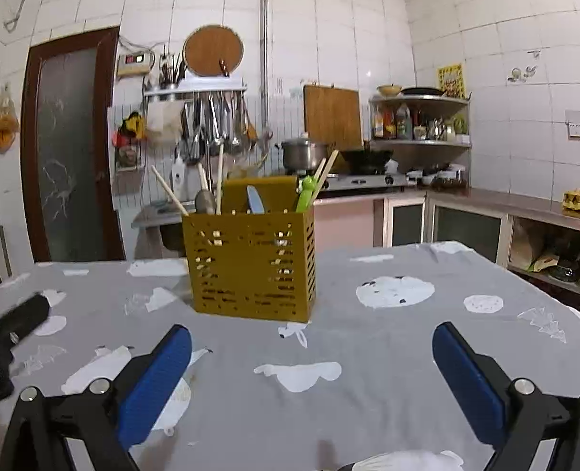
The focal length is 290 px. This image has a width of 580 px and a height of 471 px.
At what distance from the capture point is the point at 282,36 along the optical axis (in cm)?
161.0

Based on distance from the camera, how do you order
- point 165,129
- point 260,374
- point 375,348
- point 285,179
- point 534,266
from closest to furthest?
point 260,374
point 375,348
point 285,179
point 534,266
point 165,129

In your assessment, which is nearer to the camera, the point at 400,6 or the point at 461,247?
the point at 461,247

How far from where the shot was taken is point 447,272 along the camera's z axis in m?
0.424

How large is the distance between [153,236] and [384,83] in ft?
6.349

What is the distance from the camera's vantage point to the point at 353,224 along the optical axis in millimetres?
1483

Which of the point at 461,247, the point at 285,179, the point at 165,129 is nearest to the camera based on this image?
the point at 285,179

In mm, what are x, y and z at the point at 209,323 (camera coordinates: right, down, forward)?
(-98, 106, 335)

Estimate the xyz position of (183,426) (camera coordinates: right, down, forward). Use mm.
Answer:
(-84, 146, 180)

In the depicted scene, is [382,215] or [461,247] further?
[382,215]

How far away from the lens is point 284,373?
245mm

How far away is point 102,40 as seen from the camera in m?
1.185

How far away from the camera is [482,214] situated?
4.012 feet

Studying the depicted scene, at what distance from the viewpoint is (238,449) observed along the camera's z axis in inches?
6.43

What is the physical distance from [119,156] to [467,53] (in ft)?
7.708

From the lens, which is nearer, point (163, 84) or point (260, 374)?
point (260, 374)

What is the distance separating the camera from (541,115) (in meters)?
1.183

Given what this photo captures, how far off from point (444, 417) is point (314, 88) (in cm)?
193.5

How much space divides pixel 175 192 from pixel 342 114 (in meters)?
1.197

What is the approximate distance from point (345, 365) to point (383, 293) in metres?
0.156

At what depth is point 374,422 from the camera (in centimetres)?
17.9

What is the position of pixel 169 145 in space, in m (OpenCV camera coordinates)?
(-0.691, -0.510, 1.518)

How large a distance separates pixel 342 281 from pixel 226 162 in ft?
4.480
